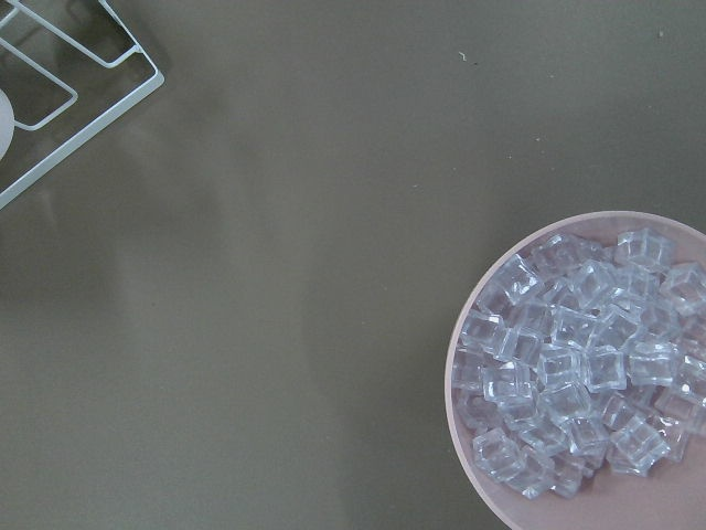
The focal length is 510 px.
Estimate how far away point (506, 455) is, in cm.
31.8
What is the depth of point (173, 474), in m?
0.38
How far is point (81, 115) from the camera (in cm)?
37.9
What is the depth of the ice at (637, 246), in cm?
33.1
